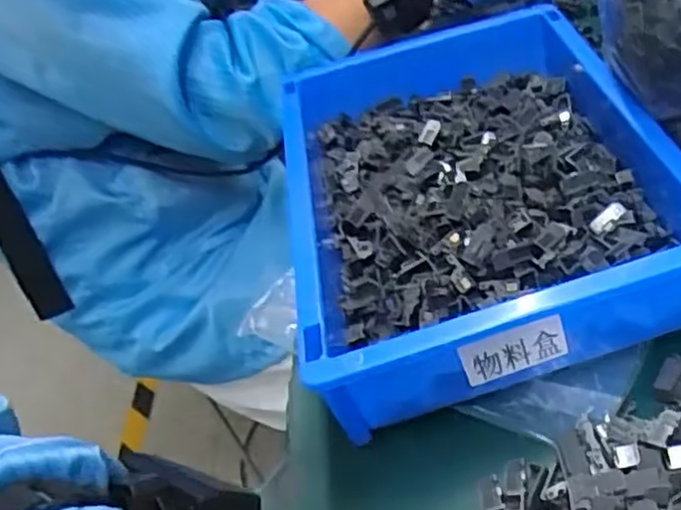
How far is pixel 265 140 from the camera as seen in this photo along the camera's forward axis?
0.634 metres

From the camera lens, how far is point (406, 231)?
16.21 inches

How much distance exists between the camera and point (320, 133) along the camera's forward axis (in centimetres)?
53.7

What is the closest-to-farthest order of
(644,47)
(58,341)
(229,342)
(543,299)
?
(543,299) → (644,47) → (229,342) → (58,341)

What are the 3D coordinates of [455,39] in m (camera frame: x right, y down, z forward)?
(0.086, -0.159, 0.525)

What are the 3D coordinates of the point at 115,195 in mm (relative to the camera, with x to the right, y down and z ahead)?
(-208, -55, 759)

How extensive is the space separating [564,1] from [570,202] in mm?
352

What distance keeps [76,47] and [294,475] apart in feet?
1.289

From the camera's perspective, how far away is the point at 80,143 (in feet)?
2.445

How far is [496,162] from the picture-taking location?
43.4 cm

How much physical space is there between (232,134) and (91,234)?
9.11 inches

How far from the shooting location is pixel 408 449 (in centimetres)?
34.3

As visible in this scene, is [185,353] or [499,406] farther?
[185,353]

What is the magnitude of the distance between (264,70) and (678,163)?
370 millimetres

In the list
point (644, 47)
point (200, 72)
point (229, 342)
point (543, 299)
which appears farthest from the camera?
point (229, 342)

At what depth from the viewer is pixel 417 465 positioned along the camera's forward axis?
0.338 meters

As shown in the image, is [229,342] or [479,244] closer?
[479,244]

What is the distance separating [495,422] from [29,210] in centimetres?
58.2

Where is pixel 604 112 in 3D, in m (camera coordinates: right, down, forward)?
(0.175, -0.095, 0.448)

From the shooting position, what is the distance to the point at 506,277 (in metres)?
0.354

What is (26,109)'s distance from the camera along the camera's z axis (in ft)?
2.350

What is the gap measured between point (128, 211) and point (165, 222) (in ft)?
0.111

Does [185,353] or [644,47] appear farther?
[185,353]
